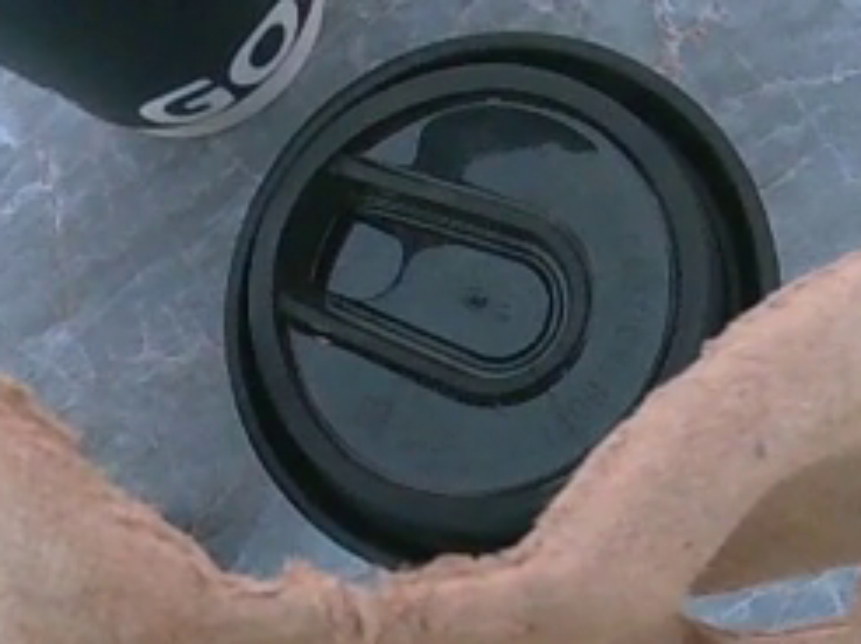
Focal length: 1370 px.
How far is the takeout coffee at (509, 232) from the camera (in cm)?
21.1
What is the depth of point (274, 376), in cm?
21.3
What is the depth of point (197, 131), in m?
0.294
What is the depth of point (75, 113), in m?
0.309
